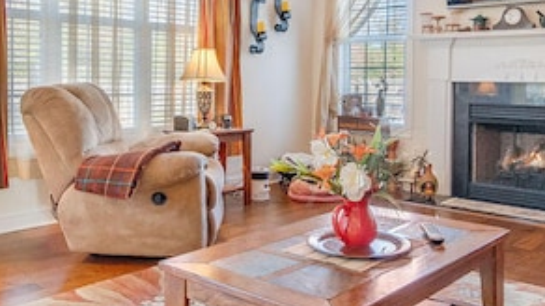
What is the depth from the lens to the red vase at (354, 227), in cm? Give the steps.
Edges: (366, 194), (366, 250)
Physical span parallel to the image plane ≈ 19.9 cm
Span in the image = 250 - 194 = 56 px
Focal length ≈ 580 px
Depth = focal length × physical span / span in the image = 580 × 19.9 / 56 = 206.1 cm
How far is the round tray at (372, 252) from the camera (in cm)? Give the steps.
Edges: (307, 244), (411, 246)
Physical span parallel to the image plane ≈ 36.8 cm
Span in the image = √((411 - 307)² + (246 - 244)²) = 104 px
Depth = focal length × physical span / span in the image = 580 × 36.8 / 104 = 205.2 cm
